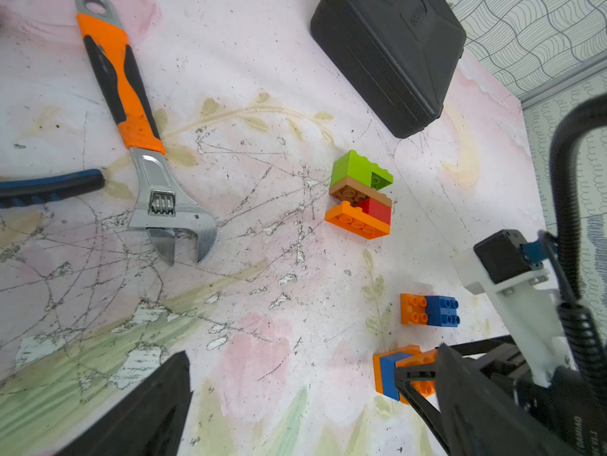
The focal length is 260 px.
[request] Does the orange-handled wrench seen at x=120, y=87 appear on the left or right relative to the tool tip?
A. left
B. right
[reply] A
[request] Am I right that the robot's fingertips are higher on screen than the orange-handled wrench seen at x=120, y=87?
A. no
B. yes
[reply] A
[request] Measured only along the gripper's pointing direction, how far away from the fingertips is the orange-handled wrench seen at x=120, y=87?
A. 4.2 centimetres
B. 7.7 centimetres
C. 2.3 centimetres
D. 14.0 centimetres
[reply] D
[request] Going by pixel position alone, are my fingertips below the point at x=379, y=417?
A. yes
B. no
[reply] B
